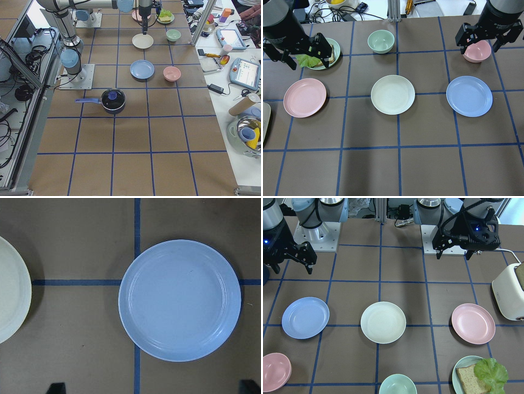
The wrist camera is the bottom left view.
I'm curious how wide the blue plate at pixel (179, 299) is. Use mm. 204 millimeters
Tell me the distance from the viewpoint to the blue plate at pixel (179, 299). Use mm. 484 millimeters
